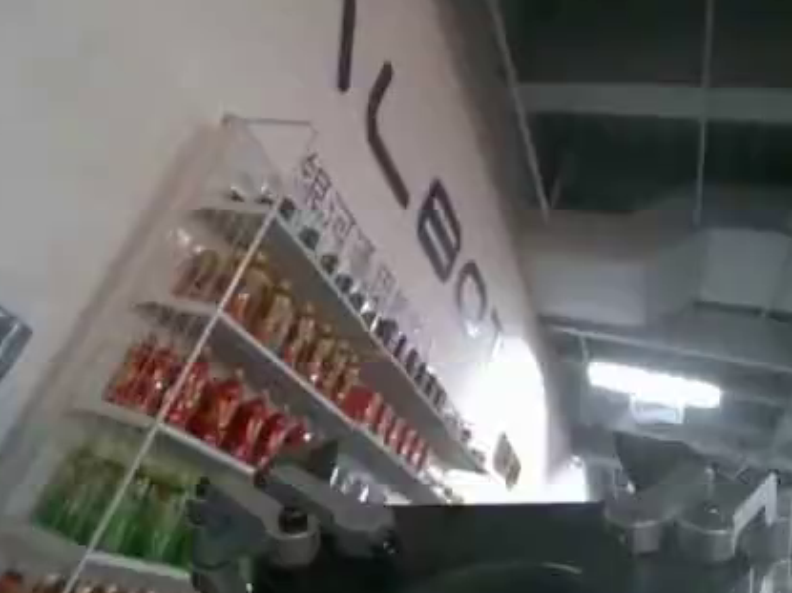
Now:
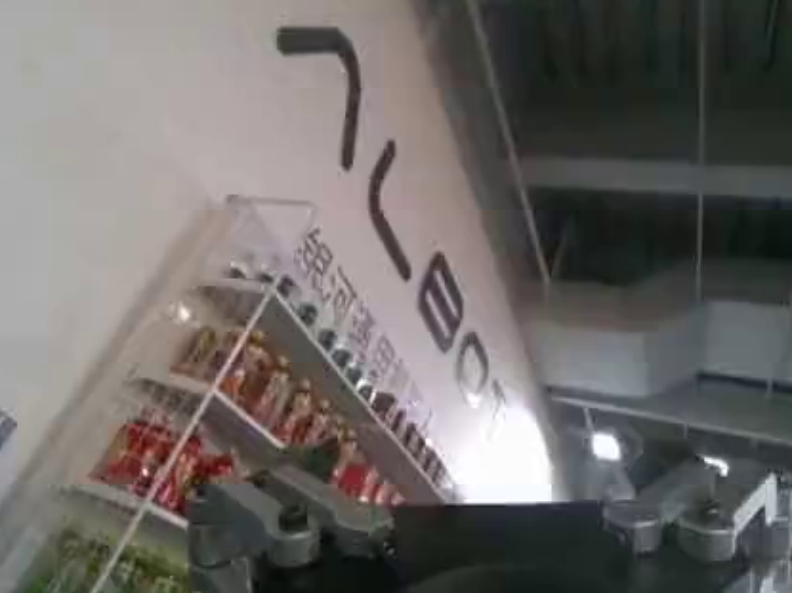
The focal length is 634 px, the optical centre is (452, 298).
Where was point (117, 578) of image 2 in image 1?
[133, 494]
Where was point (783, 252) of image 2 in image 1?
[784, 179]
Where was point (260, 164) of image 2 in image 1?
[255, 84]
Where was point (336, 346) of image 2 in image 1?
[338, 270]
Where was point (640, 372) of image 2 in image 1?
[636, 301]
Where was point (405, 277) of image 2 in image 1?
[403, 204]
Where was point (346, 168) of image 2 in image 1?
[342, 91]
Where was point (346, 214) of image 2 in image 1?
[343, 138]
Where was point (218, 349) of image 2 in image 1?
[221, 273]
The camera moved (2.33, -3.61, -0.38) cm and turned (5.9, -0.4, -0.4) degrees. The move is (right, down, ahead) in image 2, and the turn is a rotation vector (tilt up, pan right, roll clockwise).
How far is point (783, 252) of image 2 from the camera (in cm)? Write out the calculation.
Same point in image 1: (784, 179)
Lens distortion: small
Corrected for the turn = (784, 179) rotated by (-5.9, 0.4, 0.4) degrees = (786, 248)
Parallax in y = 248 - 252 = -4 px, too small to triangulate
Depth ~ 443.2 cm
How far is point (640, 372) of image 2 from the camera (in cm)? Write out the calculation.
Same point in image 1: (636, 301)
Lens distortion: small
Corrected for the turn = (636, 301) rotated by (-5.9, 0.4, 0.4) degrees = (642, 368)
Parallax in y = 368 - 372 = -4 px, too small to triangulate
Depth ~ 486.8 cm
